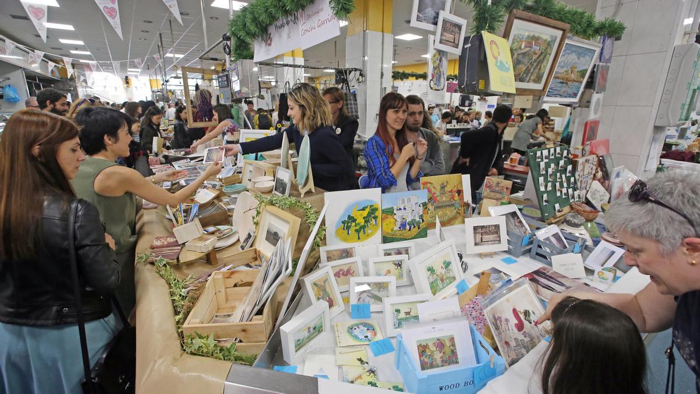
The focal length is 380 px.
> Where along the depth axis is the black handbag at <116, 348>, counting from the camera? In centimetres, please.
Close to 171.8 centimetres.
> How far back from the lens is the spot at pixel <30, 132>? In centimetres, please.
Its depth is about 151.6 centimetres.
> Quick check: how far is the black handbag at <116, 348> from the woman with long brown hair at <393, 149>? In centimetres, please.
roughly 189.9 centimetres
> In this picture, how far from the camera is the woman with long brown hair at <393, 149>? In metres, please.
2.569 metres.
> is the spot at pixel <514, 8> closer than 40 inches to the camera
no
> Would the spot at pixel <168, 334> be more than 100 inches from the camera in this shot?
no
